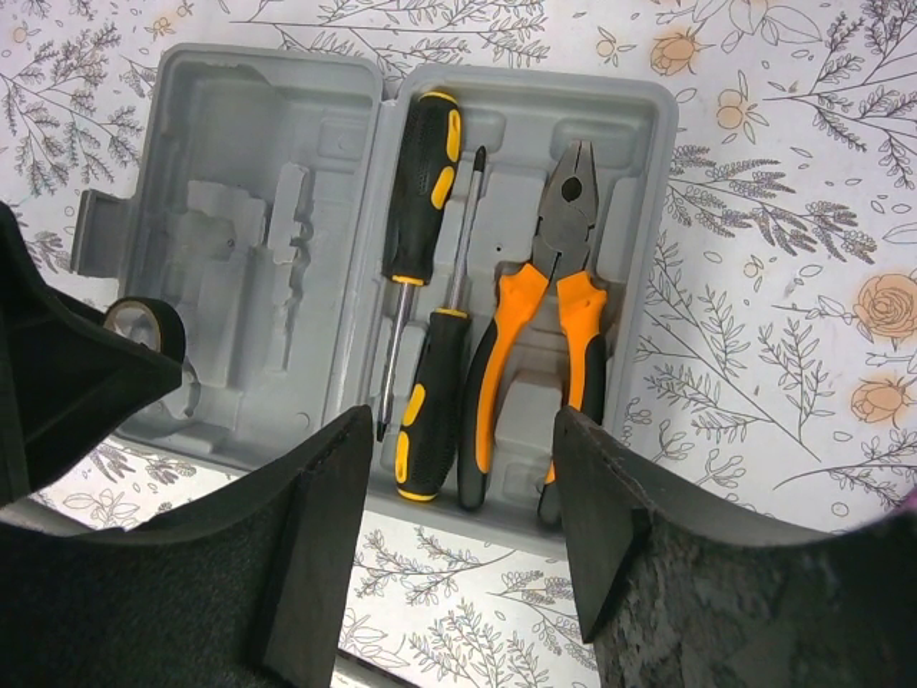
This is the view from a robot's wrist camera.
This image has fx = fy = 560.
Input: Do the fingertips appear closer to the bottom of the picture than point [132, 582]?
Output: no
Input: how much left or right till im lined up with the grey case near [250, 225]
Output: left 10.4 cm
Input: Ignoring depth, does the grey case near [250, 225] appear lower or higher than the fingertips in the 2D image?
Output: higher
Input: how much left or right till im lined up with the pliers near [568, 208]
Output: right 4.4 cm
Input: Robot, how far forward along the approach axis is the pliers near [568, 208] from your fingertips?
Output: roughly 11.5 cm
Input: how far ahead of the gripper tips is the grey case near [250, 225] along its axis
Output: roughly 13.9 cm
